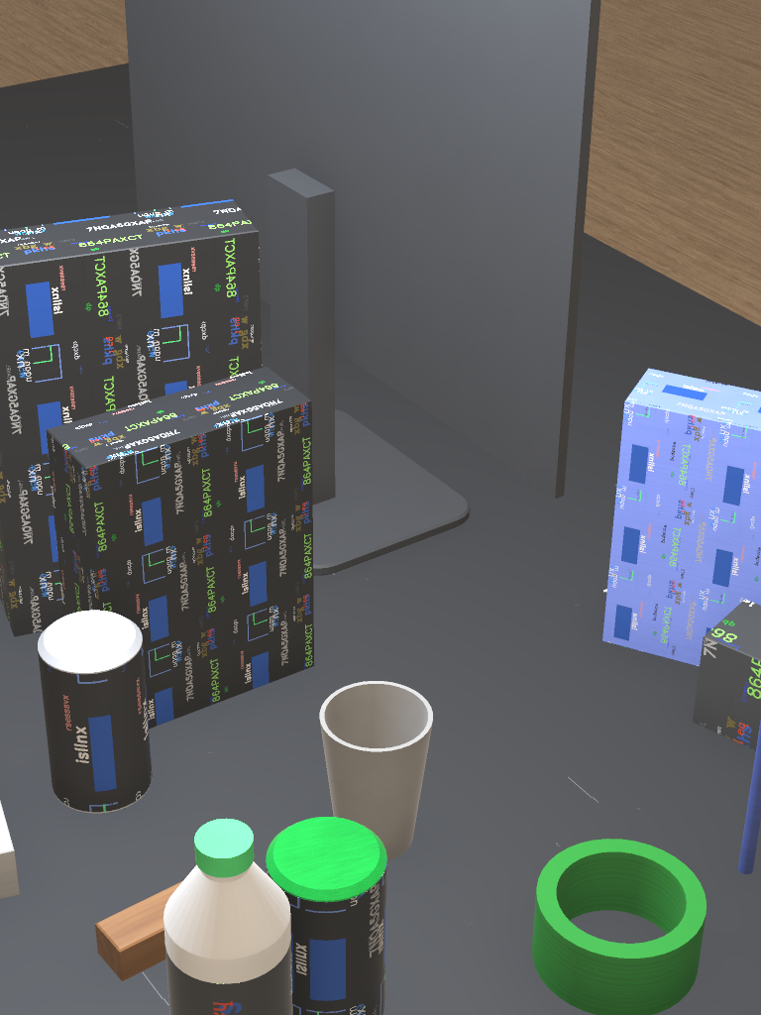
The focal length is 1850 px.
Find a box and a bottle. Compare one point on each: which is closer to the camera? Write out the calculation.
Box: at (194, 533), depth ~ 122.6 cm
Bottle: at (228, 931), depth ~ 93.9 cm
Compare the depths: 93.9 < 122.6
Closer to the camera: bottle
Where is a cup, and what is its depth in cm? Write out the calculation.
Pixel: (377, 773)
Edge pixels: (326, 760), (422, 776)
Size in pixels = sqrt((422 - 326)**2 + (776 - 760)**2) = 97 px
True size ~ 6.1 cm
Depth = focal length * true size / size in pixels = 1850 * 6.1 / 97 = 116.3 cm
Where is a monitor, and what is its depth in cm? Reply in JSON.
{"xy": [390, 217], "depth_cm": 133.7}
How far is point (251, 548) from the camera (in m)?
1.261
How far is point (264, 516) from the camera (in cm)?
125.4
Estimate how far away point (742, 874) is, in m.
1.168
